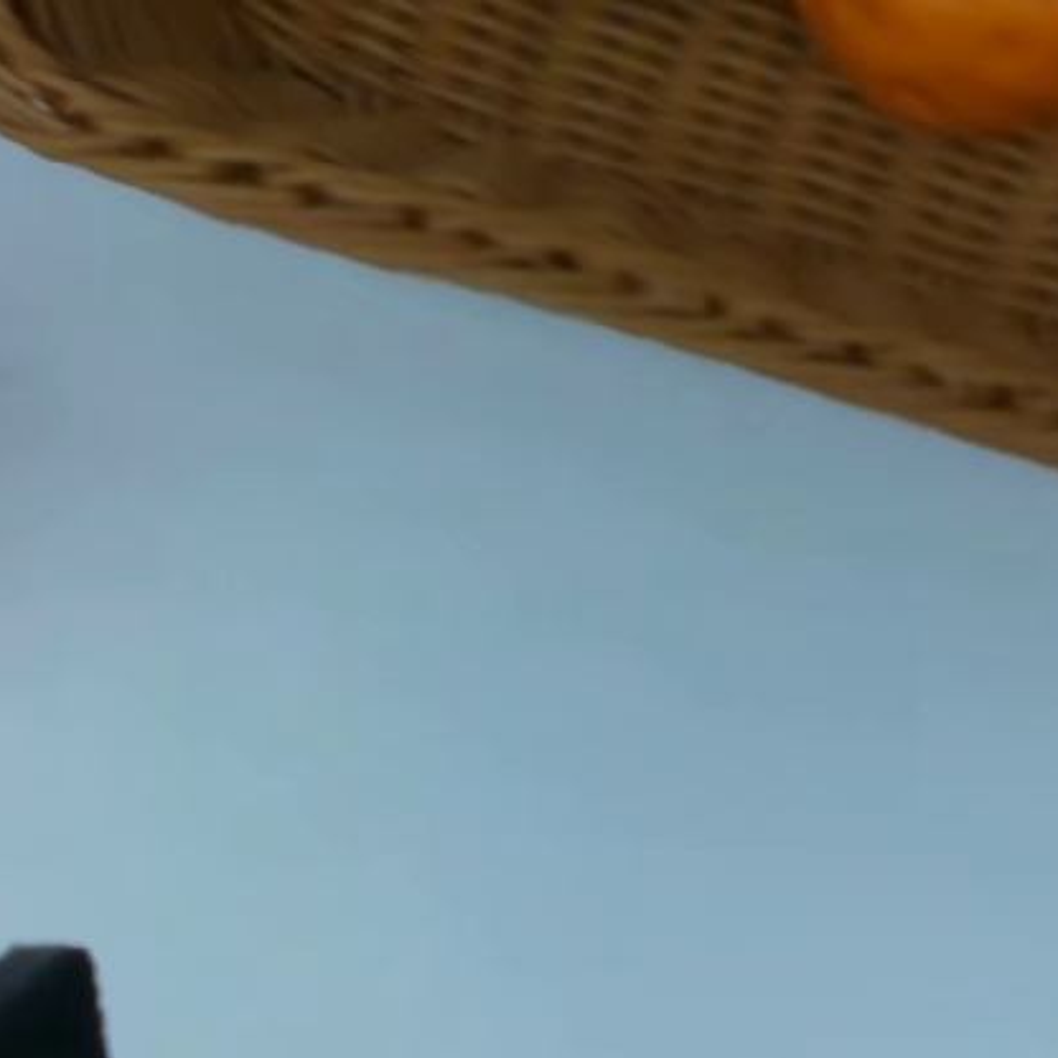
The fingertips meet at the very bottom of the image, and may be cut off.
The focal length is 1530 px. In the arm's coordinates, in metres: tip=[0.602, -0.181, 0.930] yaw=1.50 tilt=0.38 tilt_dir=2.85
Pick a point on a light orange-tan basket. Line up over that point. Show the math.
Light orange-tan basket: at (596, 242)
Where the gripper would land: (576, 750)
Offset right in the picture ~ 0.002 m
Offset up in the picture ~ 0.090 m
Picture right, in the arm's axes = (cos(yaw), sin(yaw)) = (cos(1.50), sin(1.50)) = (0.071, 0.997)
Picture up, in the arm's axes = (-sin(yaw), cos(yaw)) = (-0.997, 0.071)
Move = offset right * picture right + offset up * picture up = 0.002 * (0.071, 0.997) + 0.090 * (-0.997, 0.071) = (-0.090, 0.008) m
Target = tip + move = (0.602, -0.181) + (-0.090, 0.008) = (0.512, -0.173) m
Length of the move = sqrt((-0.090)**2 + 0.008**2) = 0.090 m
Lined up already (within 0.02 m)? 0.090 >= 0.02, so no
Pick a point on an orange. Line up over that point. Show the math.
Orange: at (988, 52)
Where the gripper would land: (576, 750)
Offset right in the picture ~ 0.068 m
Offset up in the picture ~ 0.123 m
Picture right, in the arm's axes = (cos(yaw), sin(yaw)) = (cos(1.50), sin(1.50)) = (0.071, 0.997)
Picture up, in the arm's axes = (-sin(yaw), cos(yaw)) = (-0.997, 0.071)
Move = offset right * picture right + offset up * picture up = 0.068 * (0.071, 0.997) + 0.123 * (-0.997, 0.071) = (-0.118, 0.077) m
Target = tip + move = (0.602, -0.181) + (-0.118, 0.077) = (0.484, -0.104) m
Length of the move = sqrt((-0.118)**2 + 0.077**2) = 0.141 m
Lined up already (within 0.02 m)? 0.141 >= 0.02, so no
